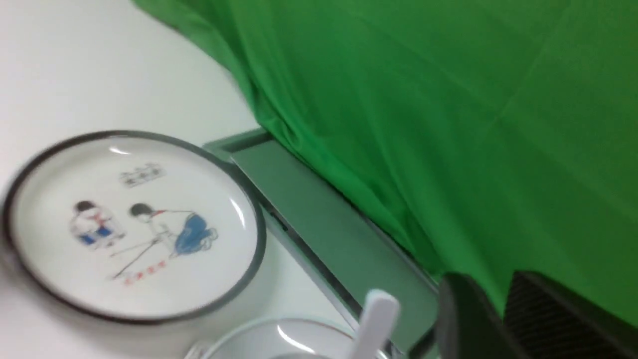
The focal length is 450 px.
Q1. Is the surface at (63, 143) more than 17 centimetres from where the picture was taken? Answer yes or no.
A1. yes

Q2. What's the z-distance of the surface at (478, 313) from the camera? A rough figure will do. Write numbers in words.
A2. nine centimetres

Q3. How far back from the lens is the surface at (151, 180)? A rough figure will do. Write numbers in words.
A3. thirty-nine centimetres

